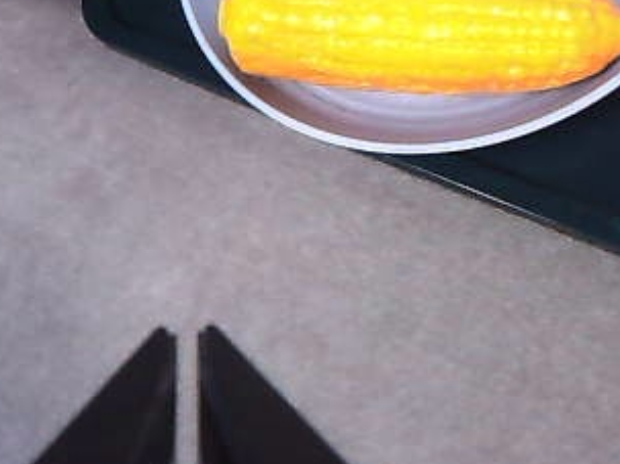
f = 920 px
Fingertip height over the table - 20.7 centimetres
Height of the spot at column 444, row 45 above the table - 4.1 centimetres
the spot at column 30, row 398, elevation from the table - 0.0 centimetres
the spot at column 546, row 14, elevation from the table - 4.1 centimetres
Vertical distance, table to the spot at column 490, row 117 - 1.6 centimetres
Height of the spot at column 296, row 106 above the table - 2.1 centimetres
